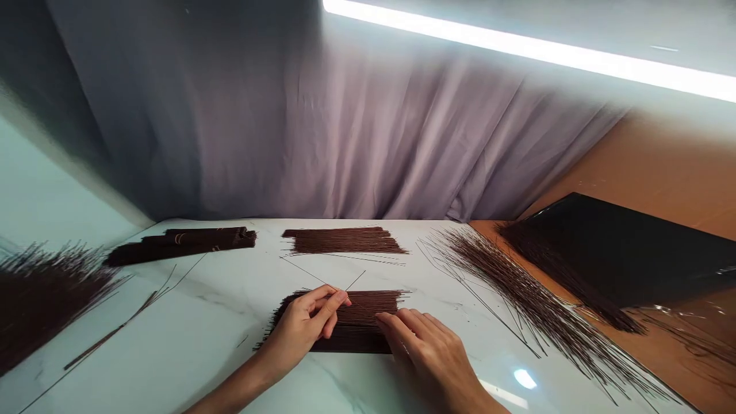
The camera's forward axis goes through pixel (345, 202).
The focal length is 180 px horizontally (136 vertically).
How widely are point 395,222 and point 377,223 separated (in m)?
0.064

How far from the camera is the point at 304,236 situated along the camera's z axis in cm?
51.7

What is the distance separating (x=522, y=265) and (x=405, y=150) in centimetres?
47.1

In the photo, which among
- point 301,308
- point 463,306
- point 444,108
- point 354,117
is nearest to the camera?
point 301,308

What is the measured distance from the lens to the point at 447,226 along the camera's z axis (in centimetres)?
59.6

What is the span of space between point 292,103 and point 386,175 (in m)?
0.328

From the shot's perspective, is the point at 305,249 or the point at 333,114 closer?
the point at 333,114

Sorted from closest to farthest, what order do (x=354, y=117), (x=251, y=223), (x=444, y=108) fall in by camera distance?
(x=444, y=108) < (x=354, y=117) < (x=251, y=223)

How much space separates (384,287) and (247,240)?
14.66 inches

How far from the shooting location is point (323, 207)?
59.1cm

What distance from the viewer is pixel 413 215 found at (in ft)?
2.090

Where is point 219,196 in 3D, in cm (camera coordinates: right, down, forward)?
(-38.3, -2.6, 54.4)

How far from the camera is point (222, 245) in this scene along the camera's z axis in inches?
18.09

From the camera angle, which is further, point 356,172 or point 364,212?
point 364,212

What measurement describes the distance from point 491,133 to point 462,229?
36.3 centimetres

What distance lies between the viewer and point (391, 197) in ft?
2.017

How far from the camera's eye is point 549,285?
1.240 ft

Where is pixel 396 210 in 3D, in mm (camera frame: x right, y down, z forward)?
(170, 32, 600)

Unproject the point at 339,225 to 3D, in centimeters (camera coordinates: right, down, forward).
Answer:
(-2.0, 9.4, 58.1)

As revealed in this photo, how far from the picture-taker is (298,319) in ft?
0.737

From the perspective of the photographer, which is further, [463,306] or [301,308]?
[463,306]

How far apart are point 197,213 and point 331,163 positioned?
1.659 feet

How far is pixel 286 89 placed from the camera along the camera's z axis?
37.5 cm
